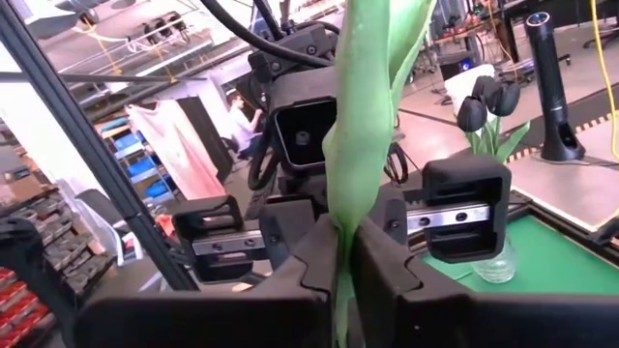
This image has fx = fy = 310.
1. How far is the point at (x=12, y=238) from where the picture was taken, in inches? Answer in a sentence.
Looking through the camera, the point at (x=12, y=238) is about 22.3 in away.
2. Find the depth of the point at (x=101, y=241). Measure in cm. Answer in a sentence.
Along the camera's viewing axis, the point at (x=101, y=241) is 356.6 cm out.
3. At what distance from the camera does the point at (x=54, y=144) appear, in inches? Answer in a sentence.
The camera sees the point at (x=54, y=144) at a depth of 127.4 in.
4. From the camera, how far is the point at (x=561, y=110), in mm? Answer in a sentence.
In this image, the depth of the point at (x=561, y=110) is roughly 2219 mm.
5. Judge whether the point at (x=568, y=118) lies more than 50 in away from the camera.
yep
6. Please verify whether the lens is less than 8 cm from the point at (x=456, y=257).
nope
